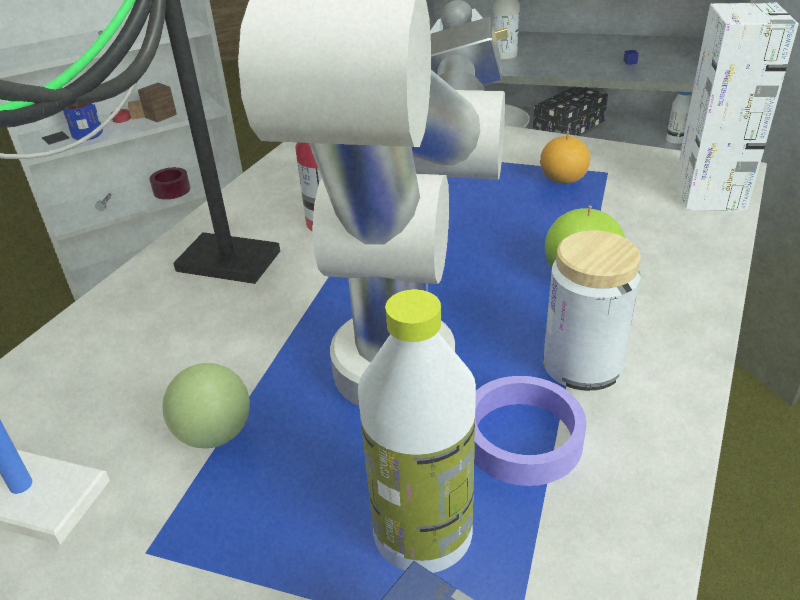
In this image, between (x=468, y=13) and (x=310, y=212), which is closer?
(x=310, y=212)

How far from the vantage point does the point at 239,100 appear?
10.830ft

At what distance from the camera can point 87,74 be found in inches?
21.77

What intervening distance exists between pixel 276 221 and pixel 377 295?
34.3cm

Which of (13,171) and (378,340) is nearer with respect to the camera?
(378,340)

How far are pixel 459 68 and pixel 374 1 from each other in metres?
0.399

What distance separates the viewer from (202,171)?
73.0 centimetres

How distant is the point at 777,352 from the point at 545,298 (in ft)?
3.894

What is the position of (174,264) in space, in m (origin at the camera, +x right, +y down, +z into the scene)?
(-0.240, -0.038, 0.786)

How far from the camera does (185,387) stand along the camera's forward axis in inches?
21.87

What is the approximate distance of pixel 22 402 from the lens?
2.111 feet

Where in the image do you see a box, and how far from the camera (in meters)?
[733, 103], 0.768 meters

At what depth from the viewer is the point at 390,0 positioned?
378 mm

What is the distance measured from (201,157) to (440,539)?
44.1 centimetres

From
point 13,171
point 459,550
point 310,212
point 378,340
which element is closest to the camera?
point 459,550

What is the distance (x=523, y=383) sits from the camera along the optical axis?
0.600 meters

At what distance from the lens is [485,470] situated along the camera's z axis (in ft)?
1.828

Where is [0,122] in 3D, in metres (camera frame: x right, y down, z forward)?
(-0.258, -0.115, 0.477)
